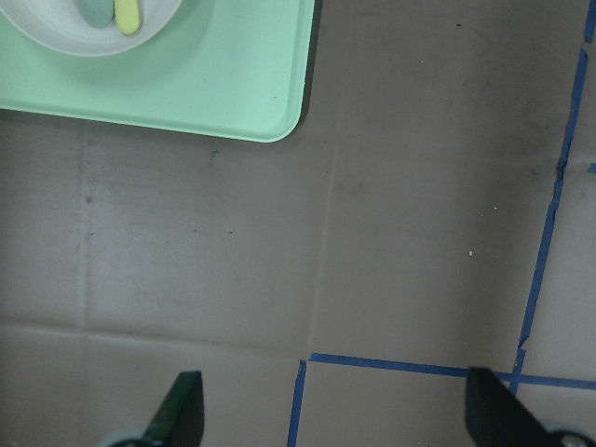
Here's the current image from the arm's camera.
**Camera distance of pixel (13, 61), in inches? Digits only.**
16.4

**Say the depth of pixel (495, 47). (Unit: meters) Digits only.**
0.416

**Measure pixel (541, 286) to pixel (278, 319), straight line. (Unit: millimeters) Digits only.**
282

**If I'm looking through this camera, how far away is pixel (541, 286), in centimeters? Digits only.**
45.8

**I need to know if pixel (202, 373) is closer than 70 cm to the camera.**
Yep.

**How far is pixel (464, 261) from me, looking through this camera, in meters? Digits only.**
0.453

